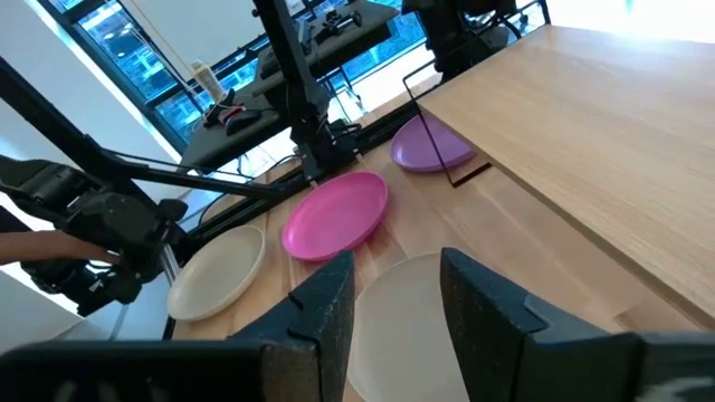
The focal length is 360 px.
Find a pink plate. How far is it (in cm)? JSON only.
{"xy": [339, 213], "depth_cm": 62.4}
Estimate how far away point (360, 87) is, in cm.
350.0
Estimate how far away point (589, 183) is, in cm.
25.0
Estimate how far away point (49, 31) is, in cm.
270.0
